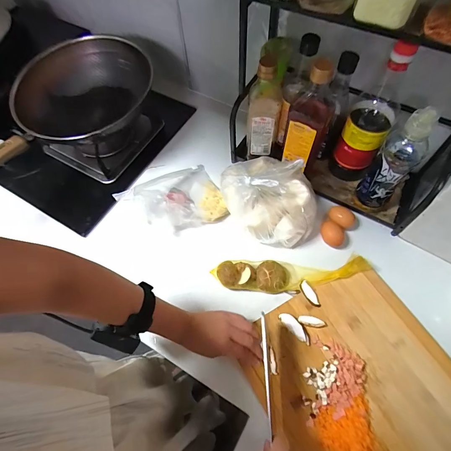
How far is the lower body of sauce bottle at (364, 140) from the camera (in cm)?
60.6
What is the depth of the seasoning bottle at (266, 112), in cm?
58.5
